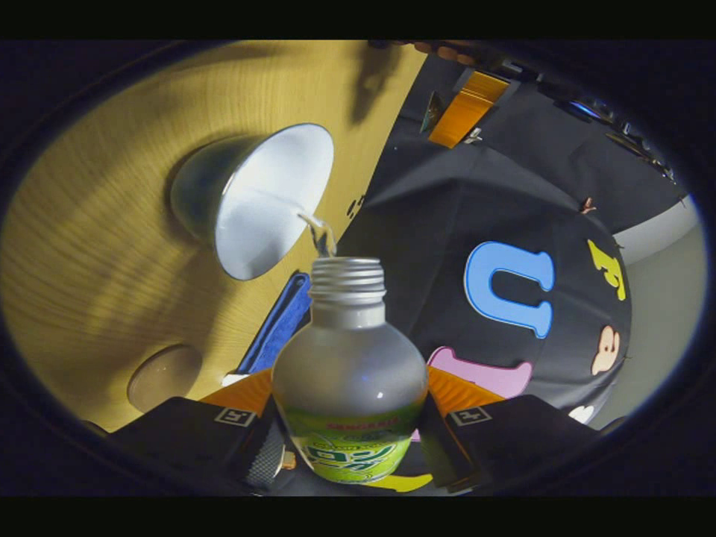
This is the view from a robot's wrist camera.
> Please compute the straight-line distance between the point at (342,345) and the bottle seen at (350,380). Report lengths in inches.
~0.5 in
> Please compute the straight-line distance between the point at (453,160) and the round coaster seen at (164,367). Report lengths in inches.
~28.3 in
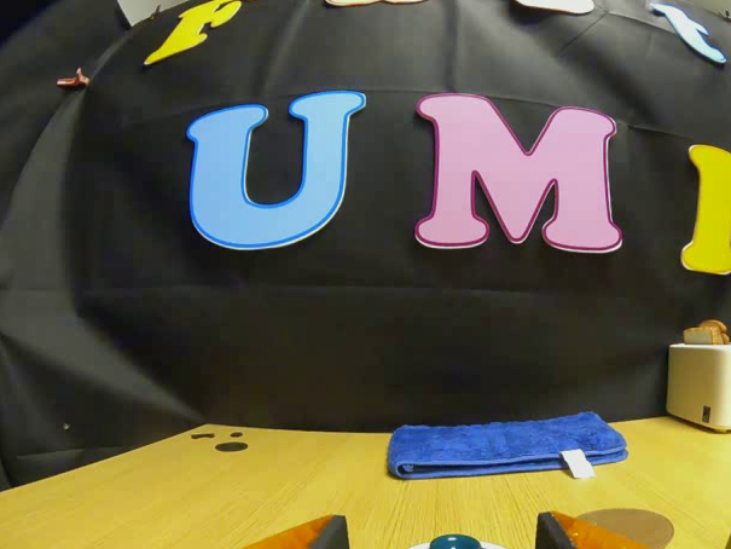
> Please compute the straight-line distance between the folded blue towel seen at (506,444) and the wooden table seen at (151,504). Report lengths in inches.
~18.5 in
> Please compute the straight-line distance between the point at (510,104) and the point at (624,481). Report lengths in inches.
~26.9 in
